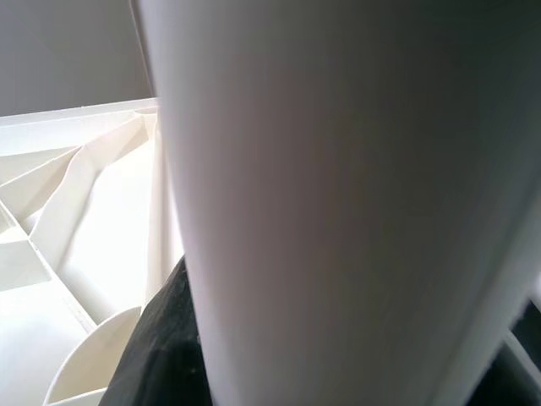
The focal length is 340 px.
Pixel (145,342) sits 2.4 inches from the camera.
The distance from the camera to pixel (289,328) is 2.5 inches.
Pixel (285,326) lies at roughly 2.5 inches from the camera.
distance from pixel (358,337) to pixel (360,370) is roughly 0.3 inches
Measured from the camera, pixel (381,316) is 2.4 inches away.
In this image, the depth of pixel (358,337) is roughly 2.5 inches.
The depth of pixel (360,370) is 2.6 inches.
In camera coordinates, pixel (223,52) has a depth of 2.9 inches.
